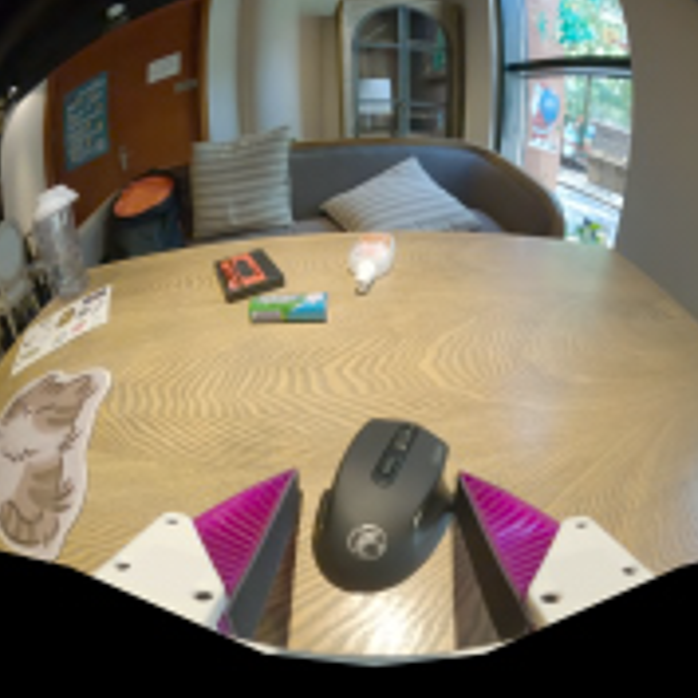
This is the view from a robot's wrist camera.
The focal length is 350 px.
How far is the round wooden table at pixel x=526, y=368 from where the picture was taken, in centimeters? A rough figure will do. Its depth is about 30 cm.
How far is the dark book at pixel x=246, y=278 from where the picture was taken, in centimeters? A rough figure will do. Its depth is about 44 cm.
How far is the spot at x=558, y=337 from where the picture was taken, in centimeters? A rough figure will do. Its depth is about 33 cm.
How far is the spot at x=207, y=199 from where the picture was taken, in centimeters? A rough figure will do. Its depth is about 124 cm.
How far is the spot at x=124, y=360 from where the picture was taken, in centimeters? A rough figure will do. Its depth is about 34 cm.
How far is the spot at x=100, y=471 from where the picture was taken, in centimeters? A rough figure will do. Its depth is about 22 cm.
